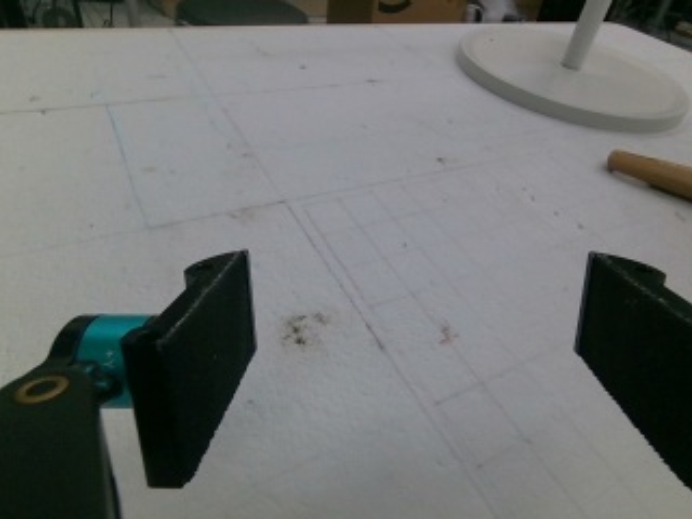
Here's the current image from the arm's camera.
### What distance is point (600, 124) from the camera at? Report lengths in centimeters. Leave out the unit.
35.1

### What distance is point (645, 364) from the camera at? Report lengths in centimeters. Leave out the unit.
7.9

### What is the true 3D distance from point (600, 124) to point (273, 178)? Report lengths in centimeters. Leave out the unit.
26.1

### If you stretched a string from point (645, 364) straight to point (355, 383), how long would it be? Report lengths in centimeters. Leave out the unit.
10.2

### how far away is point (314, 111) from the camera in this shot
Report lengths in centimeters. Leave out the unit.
32.1

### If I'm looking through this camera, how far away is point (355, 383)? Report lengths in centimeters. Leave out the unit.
16.5

